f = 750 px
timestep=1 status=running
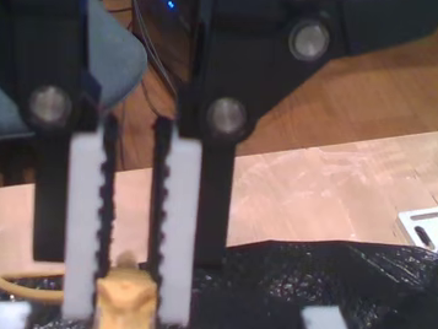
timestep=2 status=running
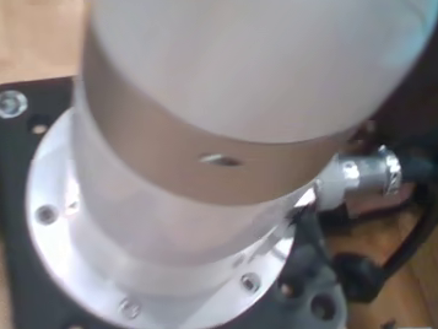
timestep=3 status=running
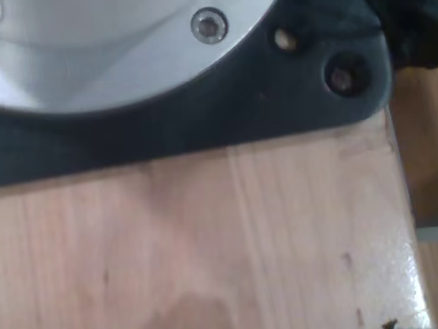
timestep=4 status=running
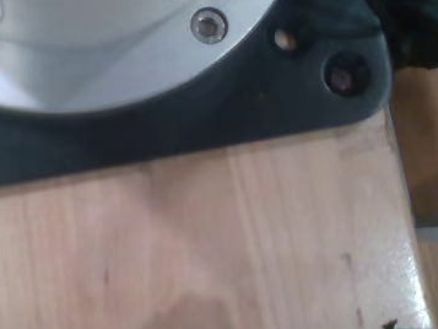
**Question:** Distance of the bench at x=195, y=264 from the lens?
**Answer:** About 0.182m.

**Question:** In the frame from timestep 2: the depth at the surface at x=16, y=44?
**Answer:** About 0.370m.

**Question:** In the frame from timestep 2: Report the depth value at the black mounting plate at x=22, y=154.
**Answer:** About 0.339m.

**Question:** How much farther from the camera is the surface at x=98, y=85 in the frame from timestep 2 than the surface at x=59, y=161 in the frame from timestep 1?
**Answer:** 0.048m.

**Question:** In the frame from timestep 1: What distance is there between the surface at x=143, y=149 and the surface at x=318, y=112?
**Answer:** About 0.508m.

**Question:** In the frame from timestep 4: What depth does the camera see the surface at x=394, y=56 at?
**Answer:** About 0.192m.

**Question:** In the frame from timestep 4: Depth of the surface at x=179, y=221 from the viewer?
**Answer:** About 0.182m.

